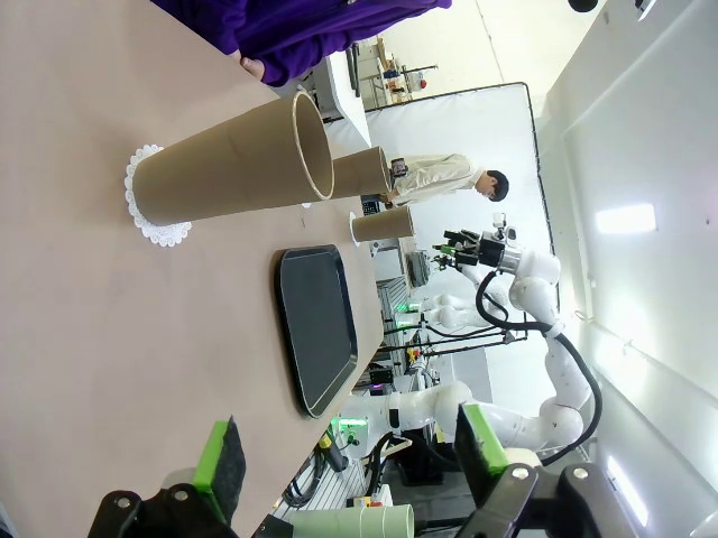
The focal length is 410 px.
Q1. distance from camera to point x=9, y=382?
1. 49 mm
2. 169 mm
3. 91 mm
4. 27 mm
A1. 2.

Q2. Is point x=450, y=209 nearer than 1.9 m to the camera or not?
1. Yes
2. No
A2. 2.

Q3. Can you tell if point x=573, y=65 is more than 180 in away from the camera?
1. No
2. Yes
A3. 1.

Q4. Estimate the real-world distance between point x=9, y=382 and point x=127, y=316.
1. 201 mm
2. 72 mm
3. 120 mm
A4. 3.

